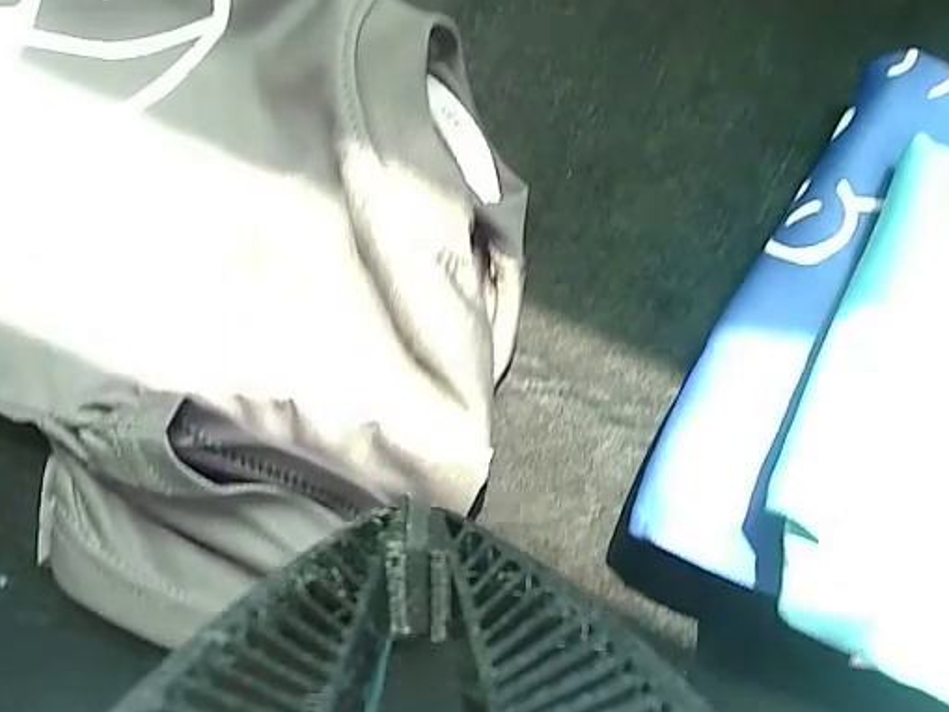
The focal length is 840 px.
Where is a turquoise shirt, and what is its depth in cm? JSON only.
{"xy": [927, 422], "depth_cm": 22.1}
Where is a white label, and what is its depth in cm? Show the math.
Position in the image: (461, 133)
Endpoints: (429, 74), (498, 200)
Apparent size = √((498 - 429)² + (200 - 74)²) = 144 px
Actual size ≈ 4.5 cm
Depth = focal length · actual size / apparent size = 840 · 4.5 / 144 = 26.2 cm
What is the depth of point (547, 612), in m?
0.105
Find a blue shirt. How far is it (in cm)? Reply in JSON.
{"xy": [722, 422], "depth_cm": 24.5}
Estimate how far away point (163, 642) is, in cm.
27.7
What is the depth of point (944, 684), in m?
0.227
